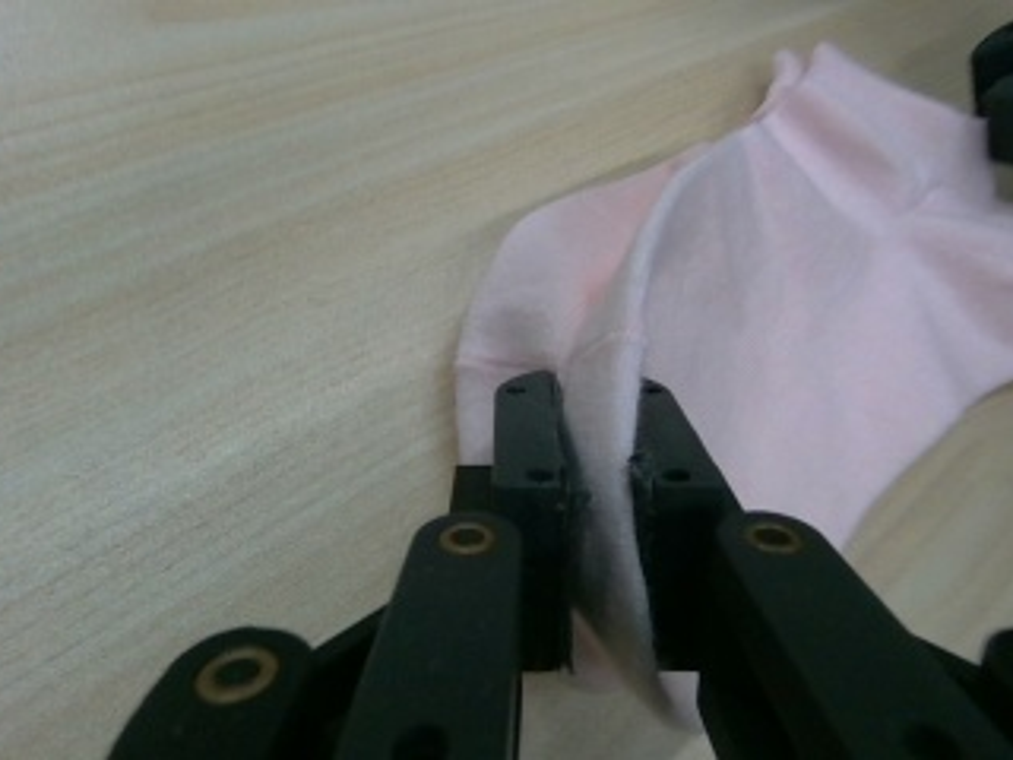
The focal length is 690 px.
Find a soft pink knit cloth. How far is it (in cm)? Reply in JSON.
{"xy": [805, 277], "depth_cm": 15.3}
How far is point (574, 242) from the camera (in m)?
0.13
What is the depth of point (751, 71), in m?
0.18
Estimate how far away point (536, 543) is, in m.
0.08
